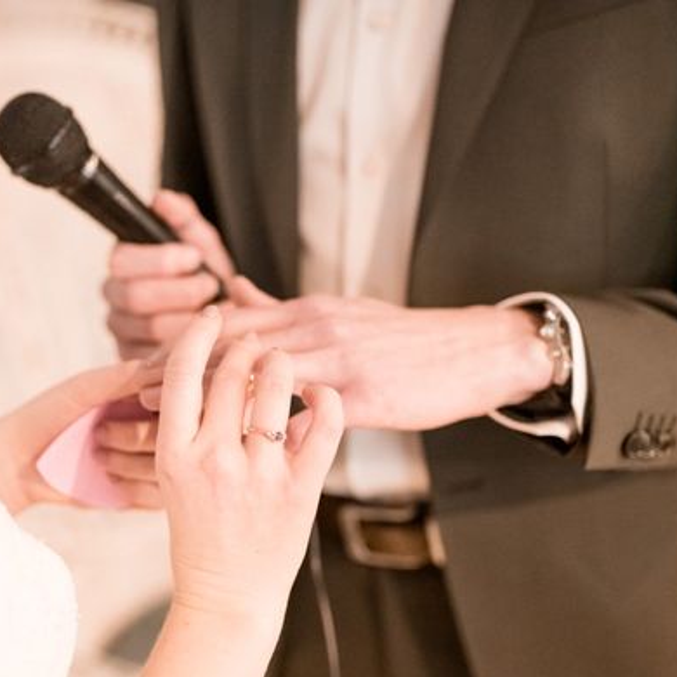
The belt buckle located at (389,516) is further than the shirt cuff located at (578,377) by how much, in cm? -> 18.3 cm
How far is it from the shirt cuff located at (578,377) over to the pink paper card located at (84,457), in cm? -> 29.5 cm
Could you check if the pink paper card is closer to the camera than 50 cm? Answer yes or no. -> No
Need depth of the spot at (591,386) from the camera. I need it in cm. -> 87.0 cm
